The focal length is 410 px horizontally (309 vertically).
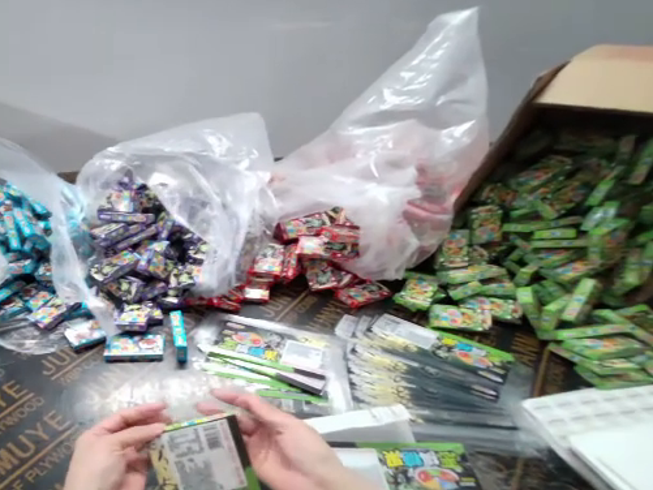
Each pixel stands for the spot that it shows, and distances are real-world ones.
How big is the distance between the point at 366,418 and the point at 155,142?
60.6 cm

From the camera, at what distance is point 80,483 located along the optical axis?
22.8 centimetres

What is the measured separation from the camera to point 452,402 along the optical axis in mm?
573

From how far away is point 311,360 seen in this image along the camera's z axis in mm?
581

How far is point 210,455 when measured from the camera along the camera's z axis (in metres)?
0.320

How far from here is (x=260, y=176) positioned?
0.664 m

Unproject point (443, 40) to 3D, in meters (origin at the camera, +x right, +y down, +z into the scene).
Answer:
(0.150, -0.400, 0.775)

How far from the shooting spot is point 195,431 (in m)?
0.318

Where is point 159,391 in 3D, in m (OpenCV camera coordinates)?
(-0.209, 0.252, 0.471)

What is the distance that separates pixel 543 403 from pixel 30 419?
0.652 metres

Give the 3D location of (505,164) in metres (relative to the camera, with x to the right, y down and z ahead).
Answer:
(0.268, -0.167, 0.848)

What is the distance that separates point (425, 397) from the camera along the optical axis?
56.7 centimetres

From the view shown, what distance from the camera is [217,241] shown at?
0.600m

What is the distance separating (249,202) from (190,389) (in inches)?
14.75

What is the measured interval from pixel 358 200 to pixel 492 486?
46.8cm

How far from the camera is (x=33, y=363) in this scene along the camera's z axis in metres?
0.459
